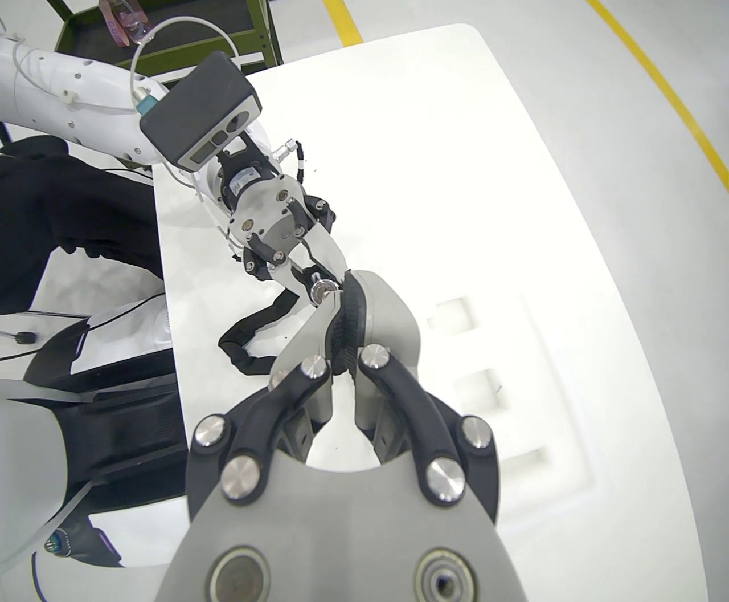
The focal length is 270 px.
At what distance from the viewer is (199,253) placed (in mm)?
397

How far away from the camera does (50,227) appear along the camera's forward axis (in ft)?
1.45

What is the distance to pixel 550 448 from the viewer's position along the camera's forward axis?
279 mm

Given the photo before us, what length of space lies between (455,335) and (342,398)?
15.9 cm

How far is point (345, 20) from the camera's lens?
137.9 cm

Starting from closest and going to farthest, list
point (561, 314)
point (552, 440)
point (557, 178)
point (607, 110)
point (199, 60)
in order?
point (552, 440) → point (561, 314) → point (557, 178) → point (199, 60) → point (607, 110)

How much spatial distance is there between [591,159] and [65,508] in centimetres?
191.5

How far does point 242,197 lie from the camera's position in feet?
0.74

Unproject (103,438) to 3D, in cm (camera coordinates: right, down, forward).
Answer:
(-54.2, 31.5, 57.8)

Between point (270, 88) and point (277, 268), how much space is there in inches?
15.67

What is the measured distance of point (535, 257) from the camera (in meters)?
0.35

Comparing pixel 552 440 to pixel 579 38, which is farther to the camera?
pixel 579 38

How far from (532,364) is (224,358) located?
38.2 centimetres

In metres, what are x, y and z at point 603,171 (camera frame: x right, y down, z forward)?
(1.094, -0.530, 1.054)

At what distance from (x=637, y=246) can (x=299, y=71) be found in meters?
1.36

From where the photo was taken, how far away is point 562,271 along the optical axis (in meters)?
0.35

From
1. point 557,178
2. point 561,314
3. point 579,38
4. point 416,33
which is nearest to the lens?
point 561,314

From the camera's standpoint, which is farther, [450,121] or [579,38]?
[579,38]

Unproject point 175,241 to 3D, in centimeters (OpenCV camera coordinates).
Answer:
(-26.1, -8.1, 40.5)

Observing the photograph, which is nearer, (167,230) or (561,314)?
(561,314)

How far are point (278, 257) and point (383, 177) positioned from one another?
24.4cm

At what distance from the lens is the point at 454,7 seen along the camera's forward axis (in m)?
1.33

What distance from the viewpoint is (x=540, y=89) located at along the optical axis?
45.94 inches
